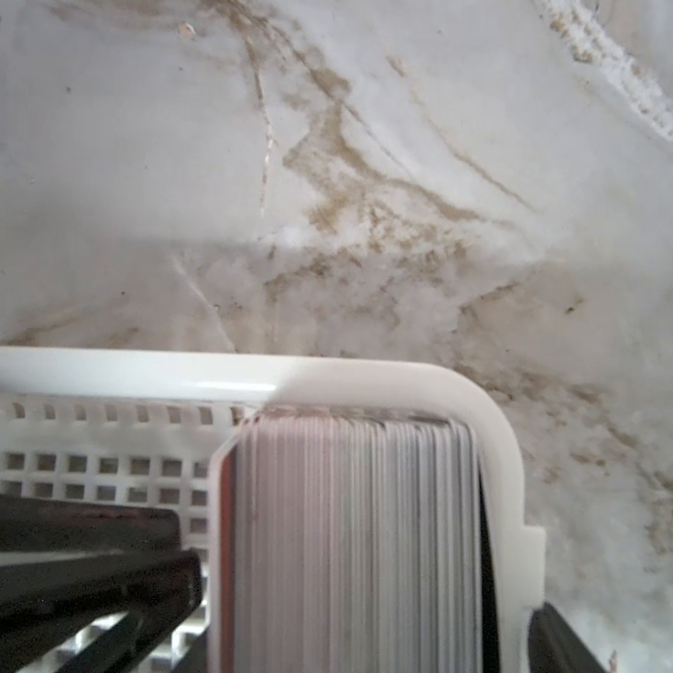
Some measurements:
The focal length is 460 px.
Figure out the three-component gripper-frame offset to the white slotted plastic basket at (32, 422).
10.6 cm left, 1.5 cm up, 5.1 cm forward.
